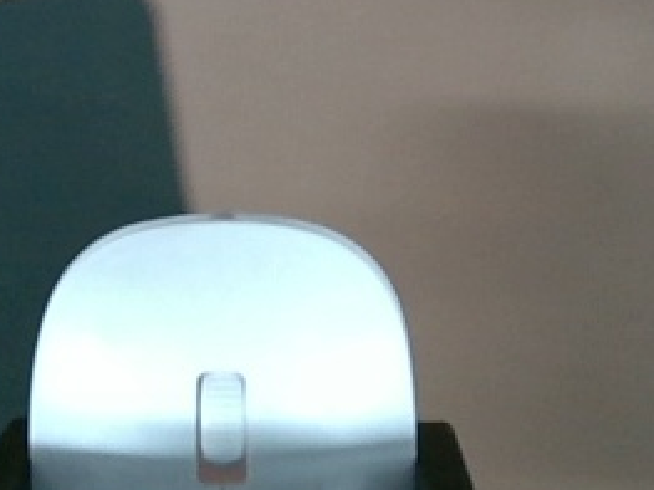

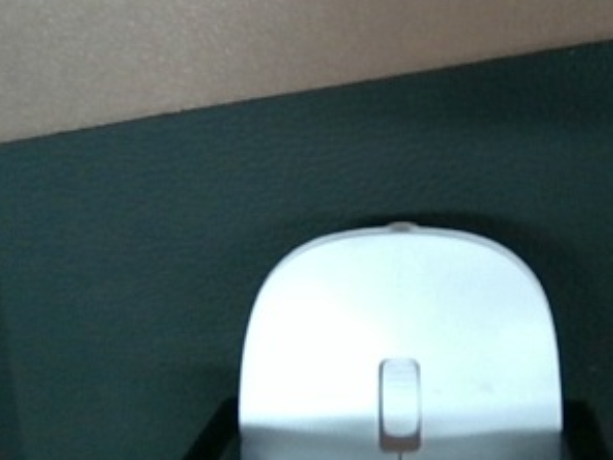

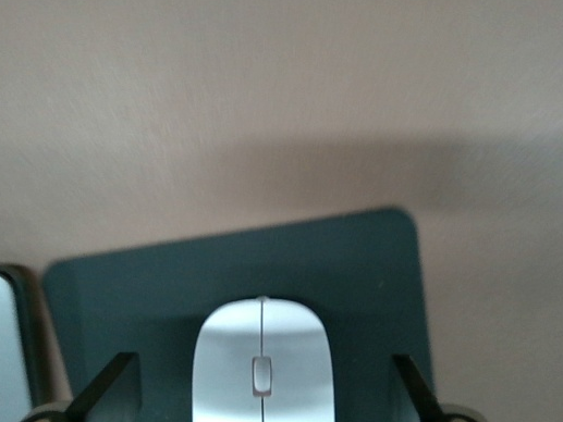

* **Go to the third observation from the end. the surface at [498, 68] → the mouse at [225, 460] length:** 16.7 centimeters
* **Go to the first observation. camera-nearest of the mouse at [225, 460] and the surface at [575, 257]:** the mouse at [225, 460]
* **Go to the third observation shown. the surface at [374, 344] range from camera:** 18.4 centimeters
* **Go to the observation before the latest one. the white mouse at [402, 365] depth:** 13.8 centimeters
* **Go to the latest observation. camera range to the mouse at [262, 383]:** 16.5 centimeters
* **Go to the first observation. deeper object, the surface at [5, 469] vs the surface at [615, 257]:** the surface at [615, 257]
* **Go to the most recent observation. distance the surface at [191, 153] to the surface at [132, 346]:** 8.9 centimeters
